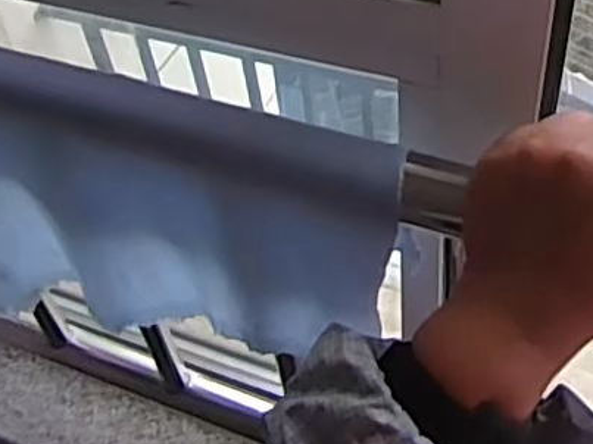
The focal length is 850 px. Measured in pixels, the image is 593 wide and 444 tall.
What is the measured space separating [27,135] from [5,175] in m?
0.05

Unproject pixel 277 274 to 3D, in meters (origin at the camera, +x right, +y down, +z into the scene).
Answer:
(-0.011, 0.030, 0.505)

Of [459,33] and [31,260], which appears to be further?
[31,260]

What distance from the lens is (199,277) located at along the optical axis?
559 millimetres

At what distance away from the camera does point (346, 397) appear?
0.37m

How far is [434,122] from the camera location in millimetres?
440

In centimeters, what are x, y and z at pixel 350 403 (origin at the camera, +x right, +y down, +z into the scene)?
(2.3, 7.5, 36.3)

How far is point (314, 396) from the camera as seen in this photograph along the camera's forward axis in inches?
15.10

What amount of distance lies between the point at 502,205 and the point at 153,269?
0.27 meters

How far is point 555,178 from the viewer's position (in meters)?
0.35

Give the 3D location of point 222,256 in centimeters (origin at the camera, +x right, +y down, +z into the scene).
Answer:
(-4.4, 2.0, 51.4)

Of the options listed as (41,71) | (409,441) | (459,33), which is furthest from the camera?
(41,71)

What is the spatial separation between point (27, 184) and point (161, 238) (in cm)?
9.9

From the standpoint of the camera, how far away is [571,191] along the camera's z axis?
1.122ft

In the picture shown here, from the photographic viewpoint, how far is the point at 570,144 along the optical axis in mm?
355

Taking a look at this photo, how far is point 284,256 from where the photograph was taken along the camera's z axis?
489 mm

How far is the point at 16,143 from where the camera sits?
1.734 ft

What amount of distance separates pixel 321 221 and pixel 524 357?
5.21 inches

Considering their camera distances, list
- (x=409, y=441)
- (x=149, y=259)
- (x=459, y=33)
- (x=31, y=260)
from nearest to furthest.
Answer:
(x=409, y=441)
(x=459, y=33)
(x=149, y=259)
(x=31, y=260)

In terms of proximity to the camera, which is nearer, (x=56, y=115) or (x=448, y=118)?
(x=448, y=118)

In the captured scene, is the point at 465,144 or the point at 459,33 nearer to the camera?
the point at 459,33

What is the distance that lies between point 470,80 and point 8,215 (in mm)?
349
